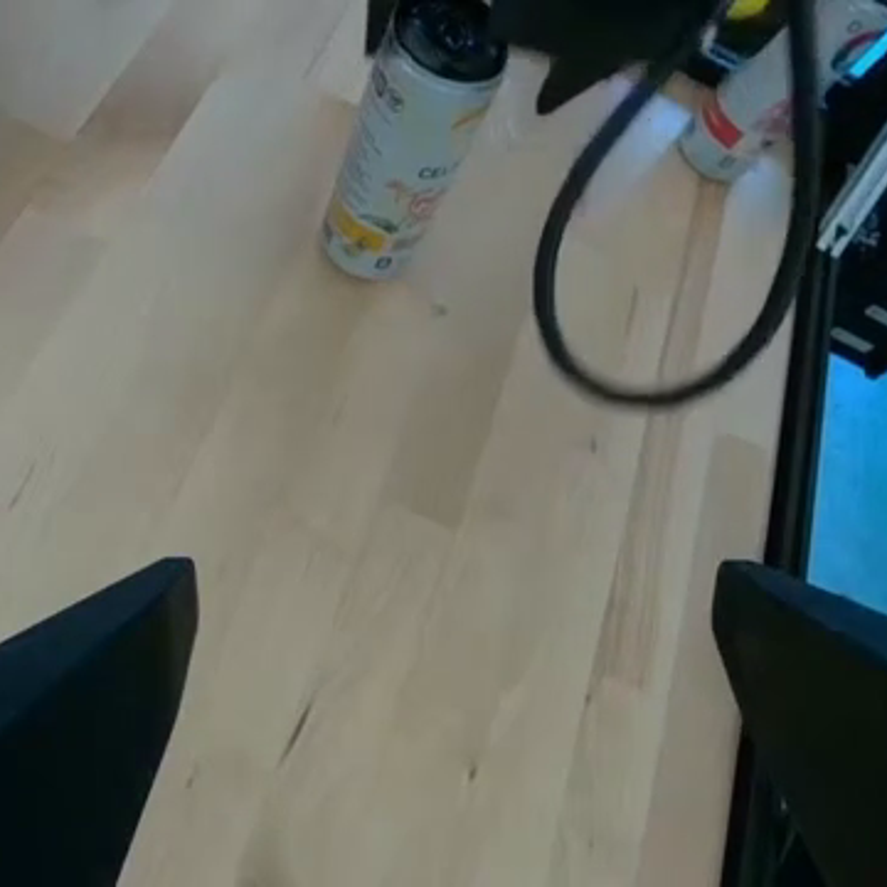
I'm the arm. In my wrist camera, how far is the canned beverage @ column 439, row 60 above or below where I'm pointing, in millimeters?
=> Up by 97 mm.
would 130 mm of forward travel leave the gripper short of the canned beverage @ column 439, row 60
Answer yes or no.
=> Yes.
